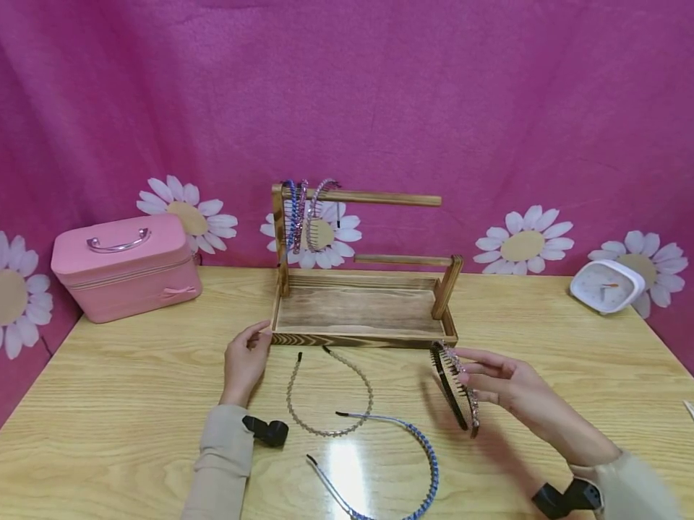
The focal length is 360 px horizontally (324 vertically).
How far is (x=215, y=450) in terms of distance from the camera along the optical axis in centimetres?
39.4

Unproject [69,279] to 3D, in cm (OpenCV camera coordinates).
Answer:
(-41.1, 3.2, 51.0)

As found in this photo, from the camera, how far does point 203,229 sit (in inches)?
25.20

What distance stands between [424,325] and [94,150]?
0.62 metres

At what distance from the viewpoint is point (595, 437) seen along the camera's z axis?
0.35 m

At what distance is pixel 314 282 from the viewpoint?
26.70 inches

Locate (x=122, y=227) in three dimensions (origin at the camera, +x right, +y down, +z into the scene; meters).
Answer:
(-0.370, -0.059, 0.574)

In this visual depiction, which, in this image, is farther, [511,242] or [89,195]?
[511,242]

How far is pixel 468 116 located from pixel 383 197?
178 millimetres

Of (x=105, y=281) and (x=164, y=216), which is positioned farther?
(x=164, y=216)

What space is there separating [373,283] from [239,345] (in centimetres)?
27.8

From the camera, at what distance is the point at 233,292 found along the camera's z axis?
66.8 cm

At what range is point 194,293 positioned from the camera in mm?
624

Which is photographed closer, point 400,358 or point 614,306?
point 400,358

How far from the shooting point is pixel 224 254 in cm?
70.0

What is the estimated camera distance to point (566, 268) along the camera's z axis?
0.75 m

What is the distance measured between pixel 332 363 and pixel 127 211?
46.7cm

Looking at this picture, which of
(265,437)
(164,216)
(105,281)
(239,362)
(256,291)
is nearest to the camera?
(265,437)

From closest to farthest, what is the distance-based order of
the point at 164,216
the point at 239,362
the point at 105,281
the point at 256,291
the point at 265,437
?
the point at 265,437
the point at 239,362
the point at 105,281
the point at 164,216
the point at 256,291

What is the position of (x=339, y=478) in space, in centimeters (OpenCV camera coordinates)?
(-1.0, 29.2, 43.6)

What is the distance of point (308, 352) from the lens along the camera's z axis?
0.58m

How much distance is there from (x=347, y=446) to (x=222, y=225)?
43.4 cm

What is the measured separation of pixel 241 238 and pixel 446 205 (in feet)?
1.23
